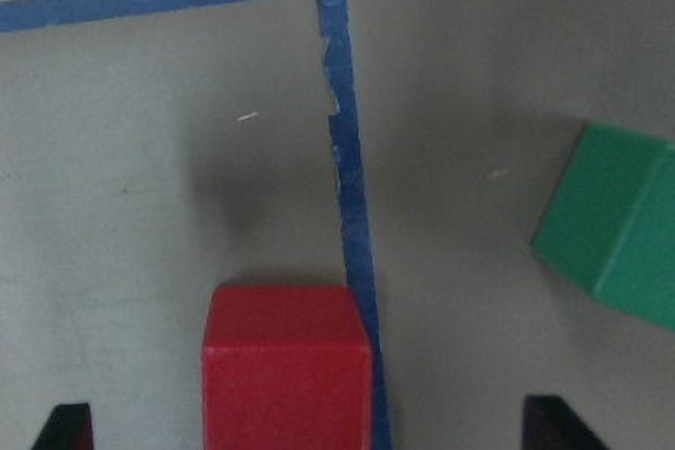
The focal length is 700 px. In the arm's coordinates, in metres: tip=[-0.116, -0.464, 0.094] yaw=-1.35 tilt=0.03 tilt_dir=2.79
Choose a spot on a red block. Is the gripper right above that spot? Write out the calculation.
Red block: pixel (285, 348)
Where the gripper would land: (292, 332)
Gap right in the picture ≈ -0.003 m
Gap up in the picture ≈ -0.002 m
Picture right, in the arm's axes = (cos(yaw), sin(yaw)) = (cos(-1.35), sin(-1.35)) = (0.219, -0.976)
Picture up, in the arm's axes = (-sin(yaw), cos(yaw)) = (0.976, 0.219)
Move = gap right × picture right + gap up × picture up = -0.003 × (0.219, -0.976) + (-0.002) × (0.976, 0.219) = (-0.003, 0.002) m
Goal = tip + move = (-0.116, -0.464) + (-0.003, 0.002) = (-0.119, -0.462) m
Distance to move = √((-0.003)² + 0.002²) = 0.004 m
Lined up (within 0.02 m)? 0.004 < 0.02, so yes
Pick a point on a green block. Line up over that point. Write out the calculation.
Green block: pixel (636, 219)
Where the gripper would land: (292, 332)
Gap right in the picture ≈ 0.094 m
Gap up in the picture ≈ 0.034 m
Picture right, in the arm's axes = (cos(yaw), sin(yaw)) = (cos(-1.35), sin(-1.35)) = (0.219, -0.976)
Picture up, in the arm's axes = (-sin(yaw), cos(yaw)) = (0.976, 0.219)
Move = gap right × picture right + gap up × picture up = 0.094 × (0.219, -0.976) + 0.034 × (0.976, 0.219) = (0.054, -0.084) m
Goal = tip + move = (-0.116, -0.464) + (0.054, -0.084) = (-0.062, -0.548) m
Distance to move = √(0.054² + (-0.084)²) = 0.100 m
Already lined up (within 0.02 m)? 0.100 ≥ 0.02, so no
